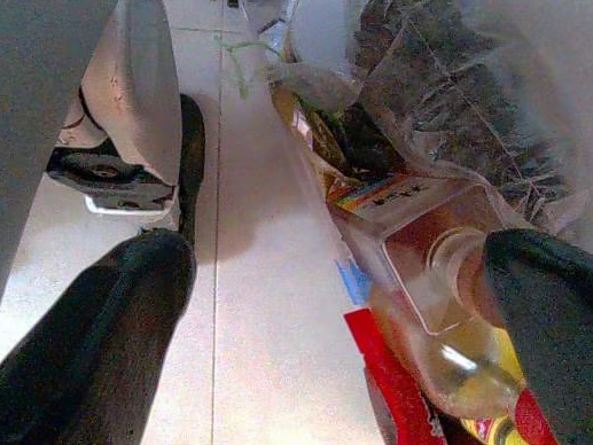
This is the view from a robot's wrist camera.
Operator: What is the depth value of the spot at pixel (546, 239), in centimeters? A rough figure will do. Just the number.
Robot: 9
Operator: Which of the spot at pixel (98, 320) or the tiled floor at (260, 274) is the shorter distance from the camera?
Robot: spot at pixel (98, 320)
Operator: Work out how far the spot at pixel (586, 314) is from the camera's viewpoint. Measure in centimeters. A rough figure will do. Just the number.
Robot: 7
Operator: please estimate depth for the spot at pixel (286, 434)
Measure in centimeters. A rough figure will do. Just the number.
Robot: 62
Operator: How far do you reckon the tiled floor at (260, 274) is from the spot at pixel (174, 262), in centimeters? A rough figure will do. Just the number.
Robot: 53
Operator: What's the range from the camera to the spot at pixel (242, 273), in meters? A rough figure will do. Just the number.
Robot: 0.62
